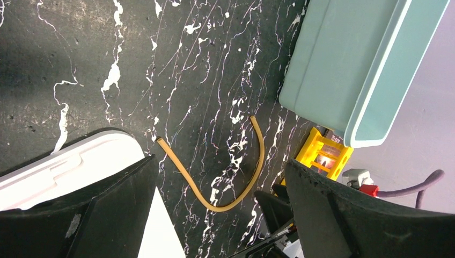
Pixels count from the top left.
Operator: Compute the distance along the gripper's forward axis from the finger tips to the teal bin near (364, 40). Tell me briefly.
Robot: Approx. 19.9 cm.
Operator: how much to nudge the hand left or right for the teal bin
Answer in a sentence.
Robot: It comes to 18.4 cm to the right.
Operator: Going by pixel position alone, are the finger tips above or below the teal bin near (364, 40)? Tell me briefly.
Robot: The finger tips appear below the teal bin near (364, 40) in the image.
